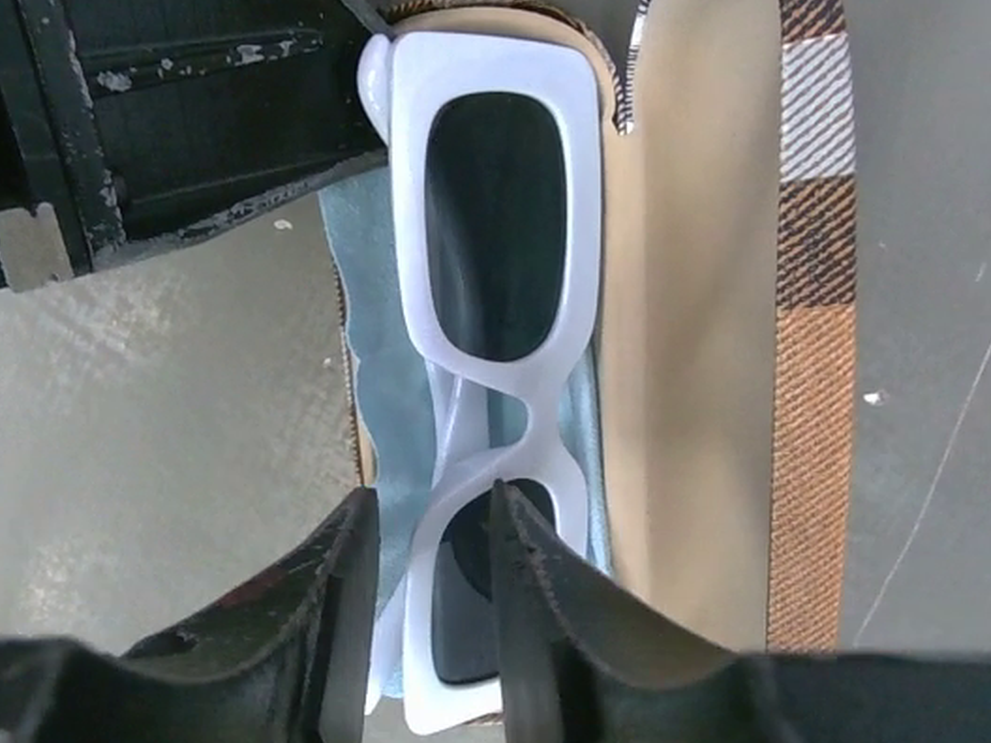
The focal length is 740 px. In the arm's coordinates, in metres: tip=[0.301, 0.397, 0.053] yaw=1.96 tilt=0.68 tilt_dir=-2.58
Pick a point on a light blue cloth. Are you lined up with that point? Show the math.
Light blue cloth: at (378, 376)
Going straight down, the gripper lands at: (435, 500)
Offset right in the picture ≈ -0.013 m
Offset up in the picture ≈ 0.024 m
Picture right, in the arm's axes = (cos(yaw), sin(yaw)) = (cos(1.96), sin(1.96)) = (-0.379, 0.925)
Picture up, in the arm's axes = (-sin(yaw), cos(yaw)) = (-0.925, -0.379)
Move = offset right × picture right + offset up × picture up = -0.013 × (-0.379, 0.925) + 0.024 × (-0.925, -0.379) = (-0.017, -0.021) m
New position = tip + move = (0.301, 0.397) + (-0.017, -0.021) = (0.284, 0.376) m
Distance to move = √((-0.017)² + (-0.021)²) = 0.027 m
Lined up (within 0.02 m)? 0.027 ≥ 0.02, so no
